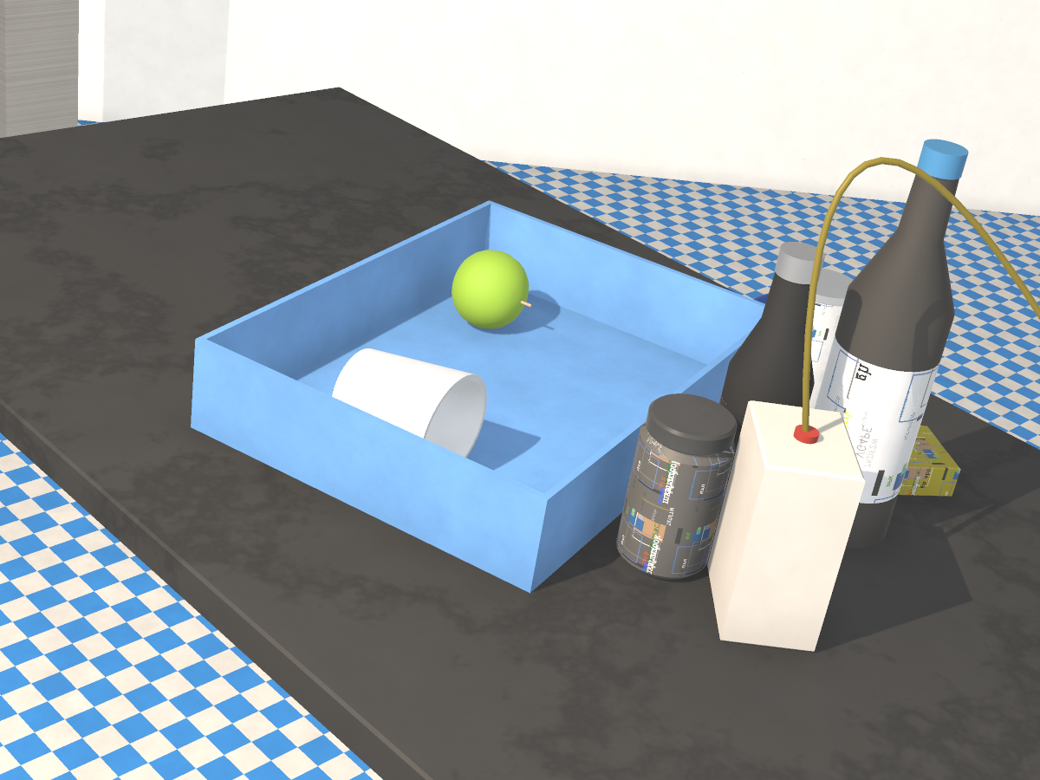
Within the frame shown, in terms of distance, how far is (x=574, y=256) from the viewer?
1.406 m

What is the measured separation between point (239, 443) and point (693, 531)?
0.339 m

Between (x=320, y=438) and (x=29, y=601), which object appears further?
(x=29, y=601)

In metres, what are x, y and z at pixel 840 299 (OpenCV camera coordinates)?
(0.256, -0.072, 1.244)

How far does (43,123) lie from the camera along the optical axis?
272.2cm

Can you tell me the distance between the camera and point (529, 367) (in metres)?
1.318

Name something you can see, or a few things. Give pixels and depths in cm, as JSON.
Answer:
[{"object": "jar", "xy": [677, 486], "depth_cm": 103.8}, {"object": "cup", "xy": [416, 397], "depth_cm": 109.7}]

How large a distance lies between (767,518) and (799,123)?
3.166 meters

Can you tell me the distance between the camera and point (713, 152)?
4.015 m

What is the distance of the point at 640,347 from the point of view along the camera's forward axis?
1.384 metres

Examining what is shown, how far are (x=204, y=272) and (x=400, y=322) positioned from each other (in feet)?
0.618

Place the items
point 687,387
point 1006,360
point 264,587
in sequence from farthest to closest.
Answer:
point 1006,360 > point 687,387 > point 264,587

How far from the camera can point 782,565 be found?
997 millimetres

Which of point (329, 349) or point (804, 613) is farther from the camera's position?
point (329, 349)

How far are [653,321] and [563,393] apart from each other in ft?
0.474

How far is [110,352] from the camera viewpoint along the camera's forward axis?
1243mm

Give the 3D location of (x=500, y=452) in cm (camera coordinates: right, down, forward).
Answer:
(-1.5, 4.8, 119.1)

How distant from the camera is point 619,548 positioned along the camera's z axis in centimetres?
109.1
